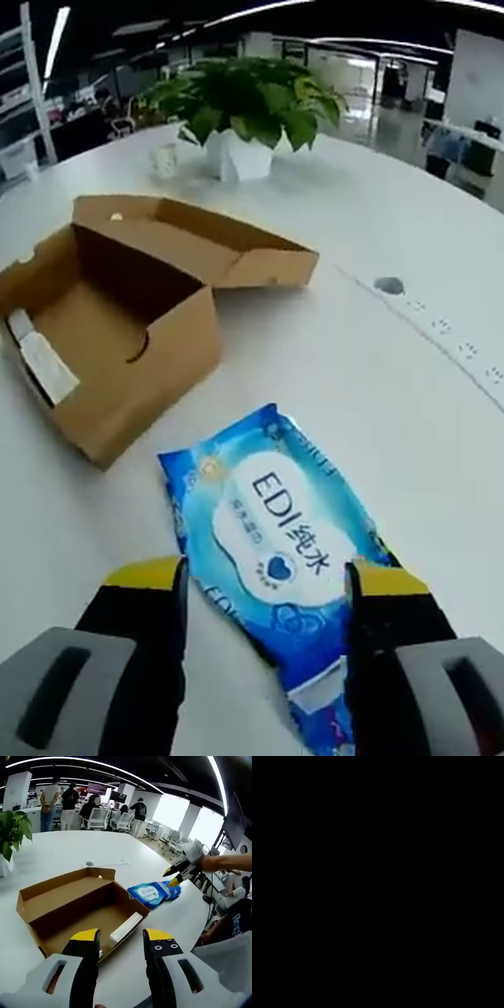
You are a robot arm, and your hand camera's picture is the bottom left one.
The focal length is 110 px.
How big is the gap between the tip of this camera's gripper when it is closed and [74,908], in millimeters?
203

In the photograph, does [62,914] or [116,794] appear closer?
[62,914]

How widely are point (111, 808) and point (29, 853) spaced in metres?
3.523

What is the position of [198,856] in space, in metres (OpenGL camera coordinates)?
(0.246, 0.085, -0.310)

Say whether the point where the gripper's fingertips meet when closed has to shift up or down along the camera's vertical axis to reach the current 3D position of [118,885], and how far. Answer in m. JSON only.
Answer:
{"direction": "up", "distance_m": 0.037}

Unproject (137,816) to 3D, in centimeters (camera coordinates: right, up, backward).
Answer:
(38.4, 206.3, -303.5)

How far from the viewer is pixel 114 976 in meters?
0.211

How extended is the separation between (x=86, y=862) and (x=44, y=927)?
402 mm

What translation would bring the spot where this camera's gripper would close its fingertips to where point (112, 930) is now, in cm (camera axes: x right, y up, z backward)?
(-3.4, -10.1, -19.1)

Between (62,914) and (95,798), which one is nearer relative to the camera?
(62,914)

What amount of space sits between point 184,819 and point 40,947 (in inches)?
221.97

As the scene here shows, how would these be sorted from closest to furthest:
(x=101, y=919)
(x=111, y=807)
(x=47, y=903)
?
(x=47, y=903)
(x=101, y=919)
(x=111, y=807)

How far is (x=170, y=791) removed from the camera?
3747 millimetres

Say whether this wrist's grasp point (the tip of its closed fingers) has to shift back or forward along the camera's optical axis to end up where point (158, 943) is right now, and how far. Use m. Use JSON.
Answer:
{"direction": "back", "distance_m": 0.044}

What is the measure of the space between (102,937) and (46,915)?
0.547 ft

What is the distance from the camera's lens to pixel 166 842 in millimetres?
4198

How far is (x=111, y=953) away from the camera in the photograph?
0.855 ft

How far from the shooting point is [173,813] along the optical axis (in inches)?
167.07

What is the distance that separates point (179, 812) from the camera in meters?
4.029

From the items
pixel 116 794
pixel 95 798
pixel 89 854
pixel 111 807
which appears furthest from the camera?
pixel 111 807

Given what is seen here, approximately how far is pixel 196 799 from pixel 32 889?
5838 mm

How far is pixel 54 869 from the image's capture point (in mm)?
430

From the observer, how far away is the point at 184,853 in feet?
1.183

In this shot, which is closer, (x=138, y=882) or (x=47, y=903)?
(x=47, y=903)

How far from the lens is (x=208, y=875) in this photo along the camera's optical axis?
30.17 inches

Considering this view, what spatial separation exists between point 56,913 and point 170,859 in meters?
3.585

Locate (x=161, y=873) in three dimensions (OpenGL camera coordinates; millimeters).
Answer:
(240, 62, -724)
